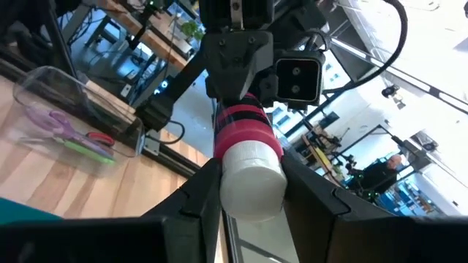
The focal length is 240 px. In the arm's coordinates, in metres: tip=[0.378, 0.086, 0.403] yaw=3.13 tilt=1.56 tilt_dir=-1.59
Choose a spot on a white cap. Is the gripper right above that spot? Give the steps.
White cap: pixel (253, 180)
Where the gripper would land: (255, 170)
Gap right in the picture ~ -0.008 m
Gap up in the picture ~ -0.020 m
Picture right, in the arm's axes = (cos(yaw), sin(yaw)) = (cos(3.13), sin(3.13)) = (-1.000, 0.012)
Picture up, in the arm's axes = (-sin(yaw), cos(yaw)) = (-0.012, -1.000)
Move = gap right * picture right + gap up * picture up = -0.008 * (-1.000, 0.012) + (-0.020) * (-0.012, -1.000) = (0.008, 0.020) m
Target = tip + move = (0.378, 0.086) + (0.008, 0.020) = (0.386, 0.106) m
Distance to move = sqrt(0.008**2 + 0.020**2) = 0.022 m
Lined up (within 0.02 m)? 0.022 >= 0.02, so no
